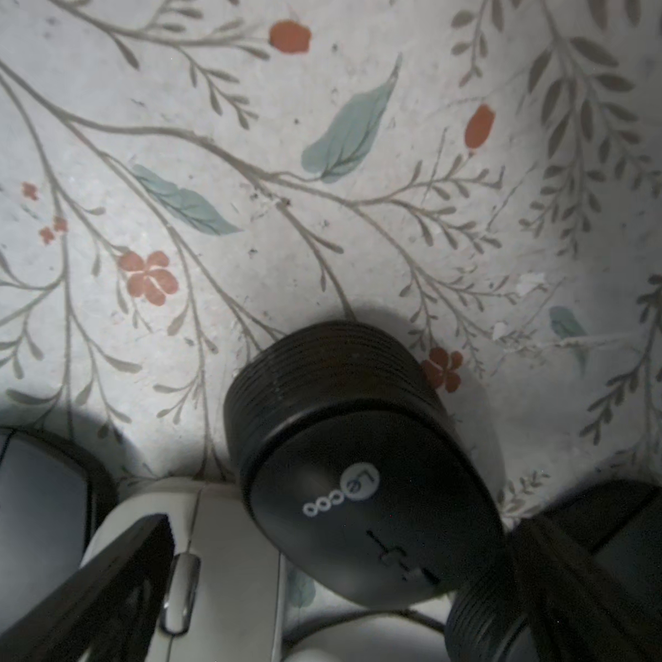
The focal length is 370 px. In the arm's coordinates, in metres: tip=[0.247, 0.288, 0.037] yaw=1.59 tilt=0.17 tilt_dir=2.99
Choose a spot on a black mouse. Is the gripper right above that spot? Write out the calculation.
Black mouse: at (1, 502)
Where the gripper would land: (351, 536)
Gap right in the picture ≈ -0.096 m
Gap up in the picture ≈ 0.002 m
Picture right, in the arm's axes = (cos(yaw), sin(yaw)) = (cos(1.59), sin(1.59)) = (-0.019, 1.000)
Picture up, in the arm's axes = (-sin(yaw), cos(yaw)) = (-1.000, -0.019)
Move = gap right · picture right + gap up · picture up = -0.096 · (-0.019, 1.000) + 0.002 · (-1.000, -0.019) = (0.000, -0.096) m
Goal = tip + move = (0.247, 0.288) + (0.000, -0.096) = (0.247, 0.192) m
Length of the move = √(0.000² + (-0.096)²) = 0.096 m
Lined up (within 0.02 m)? 0.096 ≥ 0.02, so no
